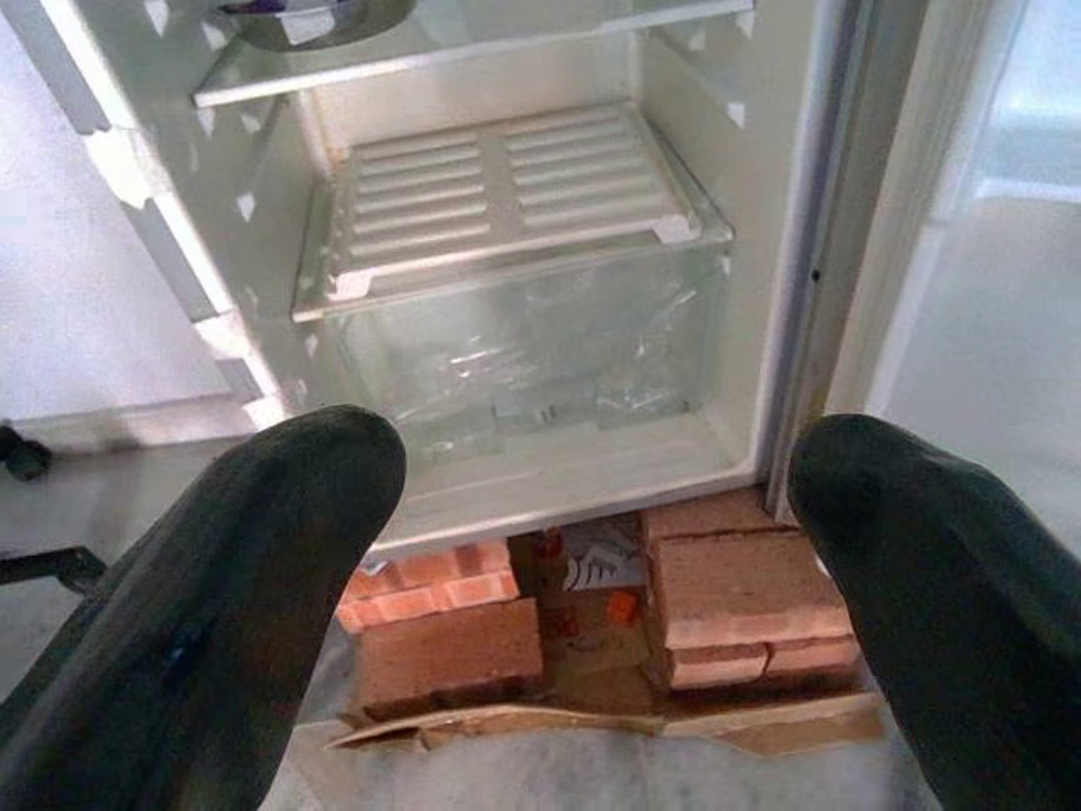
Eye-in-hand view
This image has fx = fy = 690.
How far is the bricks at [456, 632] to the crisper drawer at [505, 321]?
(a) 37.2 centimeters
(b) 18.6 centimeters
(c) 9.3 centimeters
(a) 37.2 centimeters
